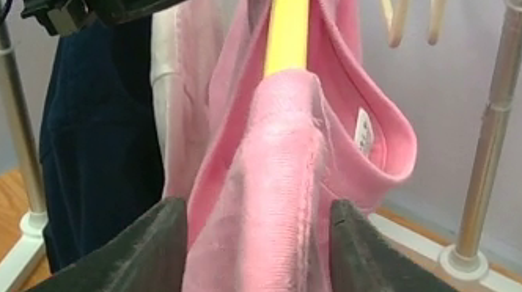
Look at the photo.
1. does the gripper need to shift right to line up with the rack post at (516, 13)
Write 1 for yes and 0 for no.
1
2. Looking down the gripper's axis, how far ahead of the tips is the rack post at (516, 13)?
12.5 in.
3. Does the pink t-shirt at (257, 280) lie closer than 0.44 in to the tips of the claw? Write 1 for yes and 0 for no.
0
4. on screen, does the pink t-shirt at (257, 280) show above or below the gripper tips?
Below.
